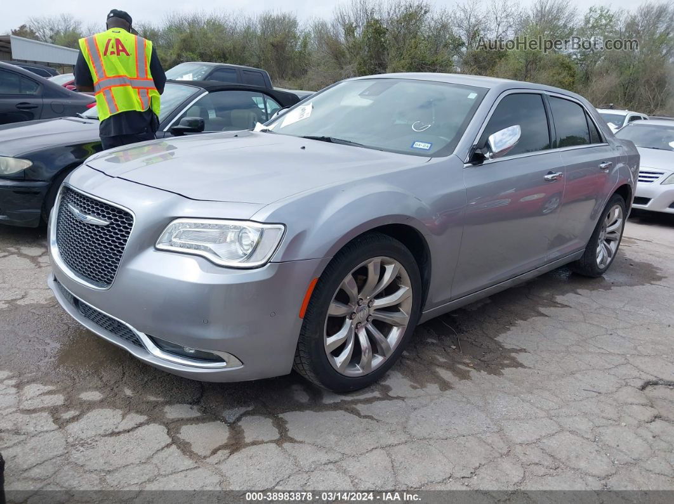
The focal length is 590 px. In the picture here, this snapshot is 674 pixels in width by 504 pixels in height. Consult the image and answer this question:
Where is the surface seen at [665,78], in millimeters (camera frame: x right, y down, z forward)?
(16017, -8450, 28562)

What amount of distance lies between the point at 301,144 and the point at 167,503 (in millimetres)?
2138

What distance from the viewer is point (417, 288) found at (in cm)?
310

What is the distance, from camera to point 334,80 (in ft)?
109

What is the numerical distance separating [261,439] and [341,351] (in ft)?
1.90

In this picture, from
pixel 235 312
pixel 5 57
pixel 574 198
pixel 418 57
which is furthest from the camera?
pixel 5 57

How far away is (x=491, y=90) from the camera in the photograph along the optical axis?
377 centimetres

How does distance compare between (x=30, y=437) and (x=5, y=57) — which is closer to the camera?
(x=30, y=437)

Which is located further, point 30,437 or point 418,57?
point 418,57

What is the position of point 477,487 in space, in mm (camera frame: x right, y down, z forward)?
(563, 946, 2346)

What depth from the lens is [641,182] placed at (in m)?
8.60

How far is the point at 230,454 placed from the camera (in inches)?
94.7

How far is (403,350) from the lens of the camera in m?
3.19

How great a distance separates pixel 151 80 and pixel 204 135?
139 centimetres

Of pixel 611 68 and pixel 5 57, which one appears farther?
pixel 5 57

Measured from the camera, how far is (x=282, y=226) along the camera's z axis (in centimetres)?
242

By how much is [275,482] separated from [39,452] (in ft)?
3.13

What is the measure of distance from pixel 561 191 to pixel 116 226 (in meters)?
2.99

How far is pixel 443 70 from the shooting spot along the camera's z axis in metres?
28.0

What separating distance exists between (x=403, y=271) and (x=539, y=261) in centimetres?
163

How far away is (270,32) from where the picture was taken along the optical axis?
133 ft

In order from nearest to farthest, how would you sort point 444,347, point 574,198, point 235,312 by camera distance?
point 235,312 → point 444,347 → point 574,198

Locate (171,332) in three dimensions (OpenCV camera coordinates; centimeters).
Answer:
(-69, 33, 242)
